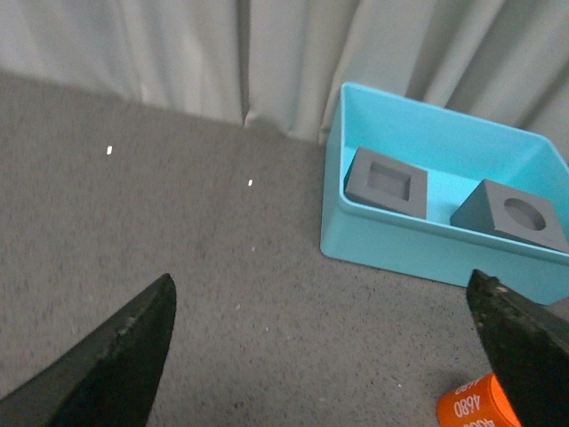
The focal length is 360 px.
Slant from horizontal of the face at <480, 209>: 89 degrees
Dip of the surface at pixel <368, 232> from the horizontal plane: 83 degrees
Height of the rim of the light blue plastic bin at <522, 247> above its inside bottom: 10.1 centimeters
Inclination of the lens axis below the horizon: 46 degrees
